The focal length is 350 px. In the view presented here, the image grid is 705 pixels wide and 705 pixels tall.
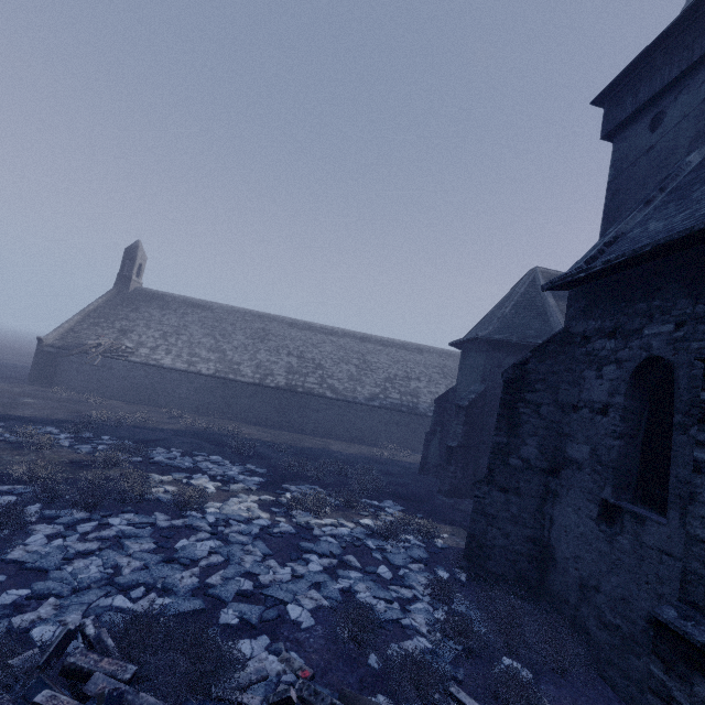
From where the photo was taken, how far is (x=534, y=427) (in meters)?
8.15

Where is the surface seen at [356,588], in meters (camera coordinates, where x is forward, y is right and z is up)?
(6.91, 0.08, -4.63)

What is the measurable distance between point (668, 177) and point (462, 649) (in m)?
11.3

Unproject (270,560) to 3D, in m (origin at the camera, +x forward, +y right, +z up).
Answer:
(7.37, -1.72, -4.34)

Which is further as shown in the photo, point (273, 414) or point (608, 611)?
point (273, 414)

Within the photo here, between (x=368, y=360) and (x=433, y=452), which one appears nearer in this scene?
(x=433, y=452)

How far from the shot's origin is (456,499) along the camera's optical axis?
15.2 m

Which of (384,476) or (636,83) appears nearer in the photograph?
(636,83)

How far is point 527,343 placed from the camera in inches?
588

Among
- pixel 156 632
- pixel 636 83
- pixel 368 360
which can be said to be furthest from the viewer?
pixel 368 360

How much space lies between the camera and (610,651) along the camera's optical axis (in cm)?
574

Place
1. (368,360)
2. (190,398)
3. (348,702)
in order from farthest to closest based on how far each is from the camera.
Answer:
(368,360) > (190,398) > (348,702)

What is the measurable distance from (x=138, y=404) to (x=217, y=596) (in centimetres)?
2199

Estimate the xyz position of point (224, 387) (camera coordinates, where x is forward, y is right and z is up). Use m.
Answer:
(25.47, -9.27, -2.51)

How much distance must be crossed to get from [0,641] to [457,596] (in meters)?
7.00

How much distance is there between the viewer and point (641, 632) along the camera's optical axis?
533 cm

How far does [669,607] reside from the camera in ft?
12.4

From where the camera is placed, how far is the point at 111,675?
153 inches

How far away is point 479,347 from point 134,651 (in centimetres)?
1609

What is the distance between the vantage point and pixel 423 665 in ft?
15.9

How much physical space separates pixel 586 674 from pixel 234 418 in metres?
23.2

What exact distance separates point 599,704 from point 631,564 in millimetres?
2048

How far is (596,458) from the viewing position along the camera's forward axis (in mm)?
6785
